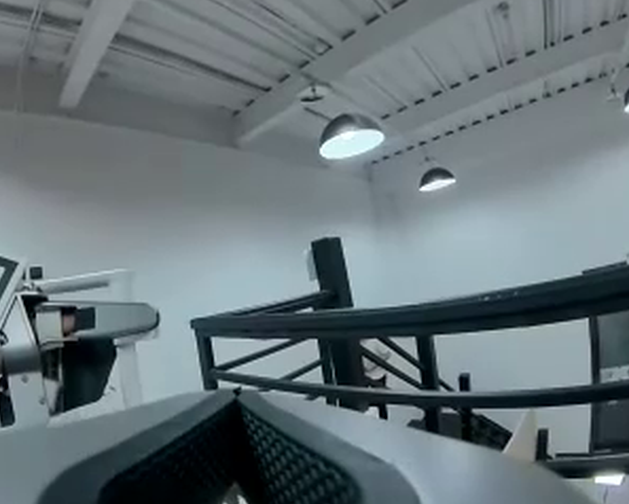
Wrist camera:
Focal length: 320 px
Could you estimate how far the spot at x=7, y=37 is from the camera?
1.25m.
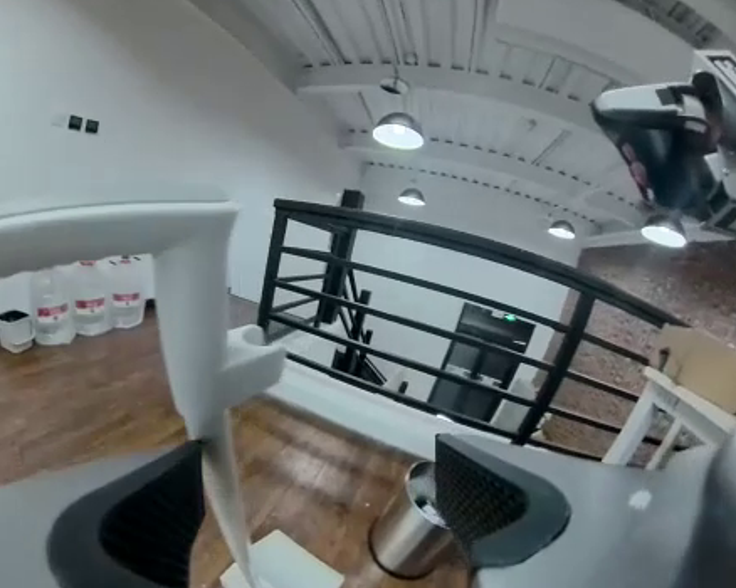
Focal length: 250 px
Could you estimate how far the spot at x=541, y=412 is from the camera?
1.01m.
